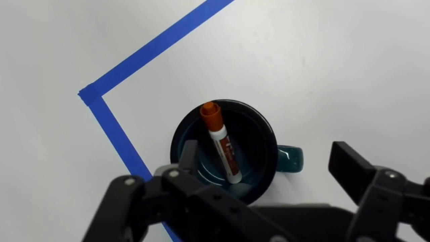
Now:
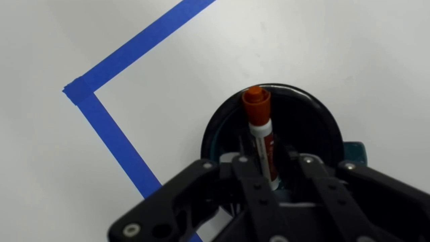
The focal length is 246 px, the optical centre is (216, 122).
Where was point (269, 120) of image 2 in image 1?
[223, 127]
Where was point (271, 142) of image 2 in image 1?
[227, 144]
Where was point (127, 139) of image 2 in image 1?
[126, 135]
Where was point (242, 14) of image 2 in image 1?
[224, 35]
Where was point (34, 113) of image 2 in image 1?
[55, 111]
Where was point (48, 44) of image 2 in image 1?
[69, 56]
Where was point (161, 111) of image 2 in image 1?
[153, 114]
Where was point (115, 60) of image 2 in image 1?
[119, 71]
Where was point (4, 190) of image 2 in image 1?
[31, 170]
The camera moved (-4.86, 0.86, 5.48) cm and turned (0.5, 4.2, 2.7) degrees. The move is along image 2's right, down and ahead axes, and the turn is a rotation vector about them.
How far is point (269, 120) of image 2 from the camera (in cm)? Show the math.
Same point in image 1: (223, 127)
Lens distortion: small
With the camera's turn undone = (223, 127) rotated by (-0.5, -4.2, -2.7) degrees = (205, 129)
Shift in x = 205 - 269 = -64 px
Pixels from centre = 205 - 216 = -11 px
Depth = (focal length · move right - pixels from centre · move ahead) / shift = (246 · (-4.86) - (-11) · 5.48) / (-64) = (-1195.56 - (-60.28)) / (-64) = -1135.28 / (-64) = 17.7 cm
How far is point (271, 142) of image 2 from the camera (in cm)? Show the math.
Same point in image 1: (227, 144)
Lens distortion: small
With the camera's turn undone = (227, 144) rotated by (-0.5, -4.2, -2.7) degrees = (210, 146)
Shift in x = 210 - 271 = -61 px
Pixels from centre = 210 - 216 = -6 px
Depth = (focal length · move right - pixels from centre · move ahead) / shift = (246 · (-4.86) - (-6) · 5.48) / (-61) = (-1195.56 - (-32.88)) / (-61) = -1162.68 / (-61) = 19.1 cm
